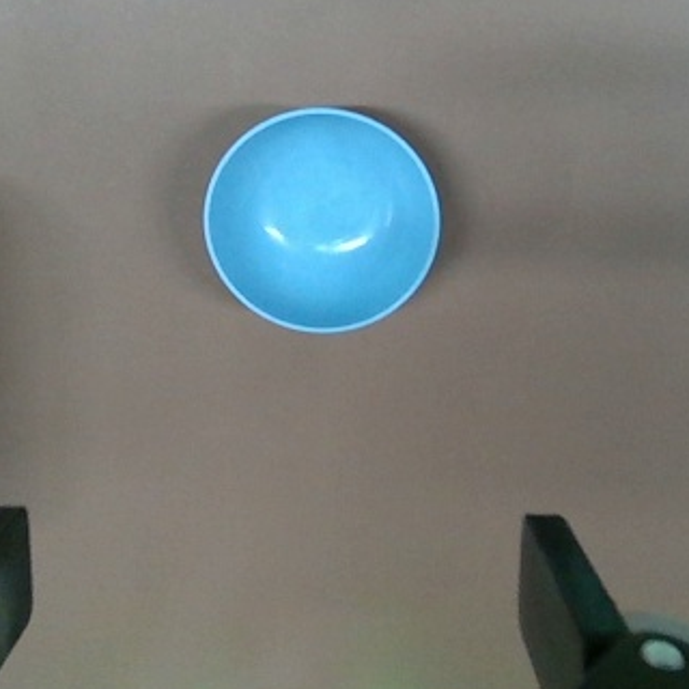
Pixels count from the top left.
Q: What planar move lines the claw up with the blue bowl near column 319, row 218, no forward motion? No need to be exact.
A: right by 0in / up by 2in
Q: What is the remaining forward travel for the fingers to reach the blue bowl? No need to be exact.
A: 14in
